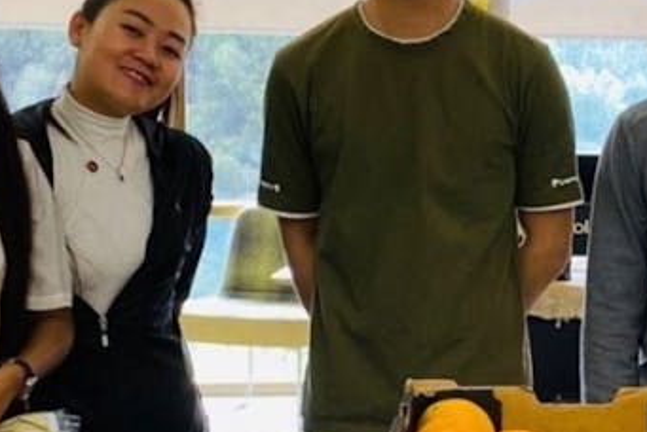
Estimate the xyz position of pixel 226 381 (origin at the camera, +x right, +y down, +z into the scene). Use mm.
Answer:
(-444, 769, 5818)

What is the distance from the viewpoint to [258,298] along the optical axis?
5099 millimetres

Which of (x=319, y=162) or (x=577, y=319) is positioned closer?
(x=319, y=162)

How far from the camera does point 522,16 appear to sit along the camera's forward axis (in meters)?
5.26

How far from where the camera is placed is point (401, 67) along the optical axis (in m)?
1.87

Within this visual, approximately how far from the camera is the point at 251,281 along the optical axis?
16.9ft

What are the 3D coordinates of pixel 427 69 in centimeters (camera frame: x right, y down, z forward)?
(16, -22, 186)

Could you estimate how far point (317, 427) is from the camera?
1.89m

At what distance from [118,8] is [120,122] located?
184 millimetres

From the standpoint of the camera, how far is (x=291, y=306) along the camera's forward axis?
4.97 meters

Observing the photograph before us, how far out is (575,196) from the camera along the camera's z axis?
1892mm

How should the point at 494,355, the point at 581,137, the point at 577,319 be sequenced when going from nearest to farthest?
1. the point at 494,355
2. the point at 577,319
3. the point at 581,137

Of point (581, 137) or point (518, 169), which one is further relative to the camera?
point (581, 137)

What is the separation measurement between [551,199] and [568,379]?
80.1 inches

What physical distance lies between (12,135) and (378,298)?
57 centimetres

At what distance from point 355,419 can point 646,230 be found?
0.52 m

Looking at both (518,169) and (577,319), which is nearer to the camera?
(518,169)

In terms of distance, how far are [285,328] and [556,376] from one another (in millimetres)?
1278

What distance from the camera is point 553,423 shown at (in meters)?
1.31

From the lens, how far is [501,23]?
191 cm

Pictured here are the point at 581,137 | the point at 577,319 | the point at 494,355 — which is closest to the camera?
the point at 494,355

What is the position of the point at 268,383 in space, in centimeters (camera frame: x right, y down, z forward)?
(-25, 78, 581)

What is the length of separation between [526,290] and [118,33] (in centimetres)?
76
